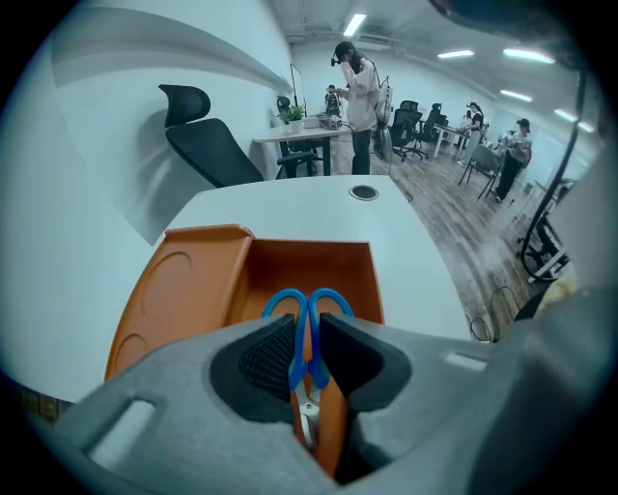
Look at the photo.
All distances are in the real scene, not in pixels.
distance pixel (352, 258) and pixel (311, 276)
55 mm
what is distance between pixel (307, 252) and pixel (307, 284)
41 mm
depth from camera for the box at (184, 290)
112 mm
